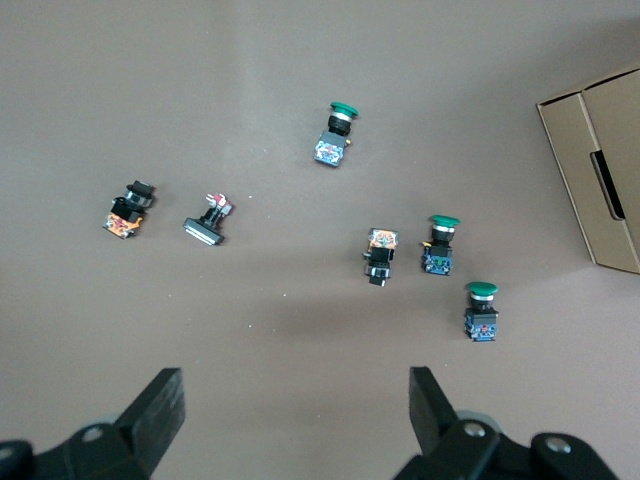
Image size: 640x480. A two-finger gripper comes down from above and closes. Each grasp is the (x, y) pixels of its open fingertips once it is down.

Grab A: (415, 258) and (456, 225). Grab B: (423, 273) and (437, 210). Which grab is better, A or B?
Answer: B

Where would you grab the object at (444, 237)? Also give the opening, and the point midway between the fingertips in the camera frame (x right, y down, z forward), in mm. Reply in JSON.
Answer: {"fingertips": [[415, 240], [456, 246]], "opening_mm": 58, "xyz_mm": [157, 2, 536]}

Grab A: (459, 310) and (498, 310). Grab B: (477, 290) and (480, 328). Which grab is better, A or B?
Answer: A

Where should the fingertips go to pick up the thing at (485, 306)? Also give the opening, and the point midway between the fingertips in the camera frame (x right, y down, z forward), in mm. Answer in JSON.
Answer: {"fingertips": [[451, 310], [505, 308]], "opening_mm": 77, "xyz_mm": [222, 96, 547]}

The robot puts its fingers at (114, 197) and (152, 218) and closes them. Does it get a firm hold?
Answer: Yes

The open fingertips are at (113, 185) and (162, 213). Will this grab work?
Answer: Yes

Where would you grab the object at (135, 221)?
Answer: [[108, 198], [159, 217]]

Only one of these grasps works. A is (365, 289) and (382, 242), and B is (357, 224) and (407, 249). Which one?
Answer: B

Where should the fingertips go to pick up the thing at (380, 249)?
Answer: [[356, 250], [398, 260]]

